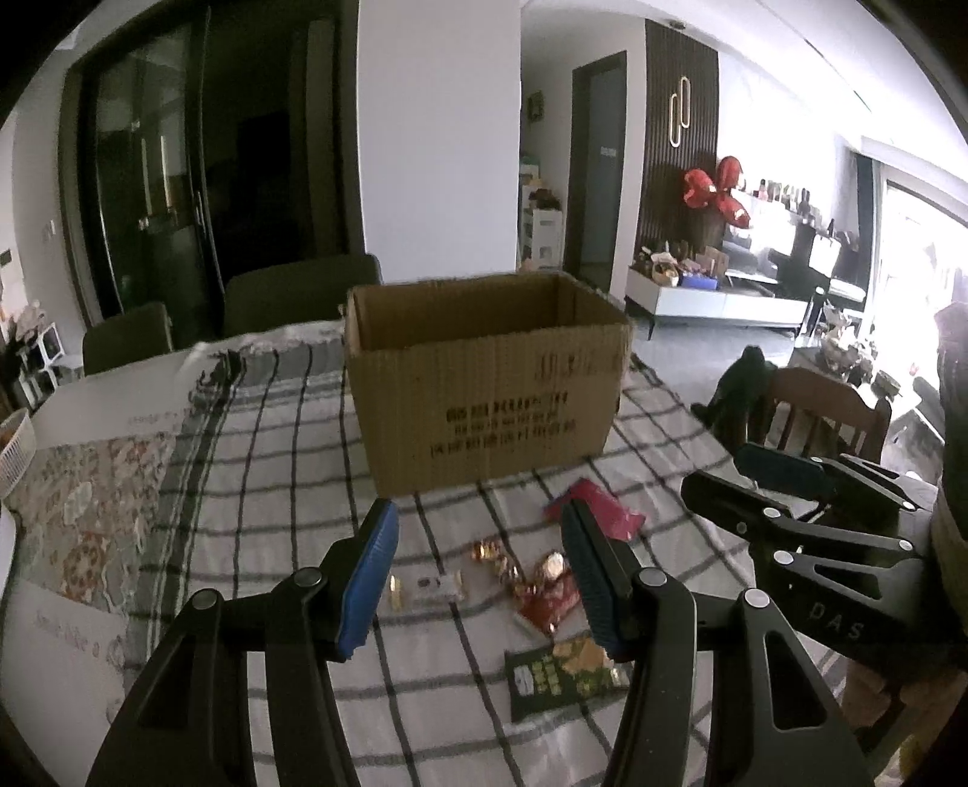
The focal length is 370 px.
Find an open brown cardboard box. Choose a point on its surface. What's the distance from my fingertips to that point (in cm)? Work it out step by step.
Where the fingertips would meet: at (479, 508), depth: about 13.1 cm
Open brown cardboard box: at (484, 376), depth: about 26.8 cm
Forward = object depth - fingertip depth = 26.8 - 13.1 = 13.7 cm
Right of the fingertips: about 0.4 cm
Down from the fingertips: about -6.0 cm
Distance = sqrt(forward^2 + right^2 + down^2) = sqrt(13.7^2 + 0.4^2 + (-6.0)^2) = 15.0 cm
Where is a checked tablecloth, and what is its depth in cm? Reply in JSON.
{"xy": [273, 485], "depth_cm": 33.3}
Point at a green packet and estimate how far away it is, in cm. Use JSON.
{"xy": [560, 675], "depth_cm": 19.1}
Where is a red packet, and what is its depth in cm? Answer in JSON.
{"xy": [548, 603], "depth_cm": 23.1}
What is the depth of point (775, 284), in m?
2.40
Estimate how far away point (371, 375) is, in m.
0.24
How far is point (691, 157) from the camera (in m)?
1.80
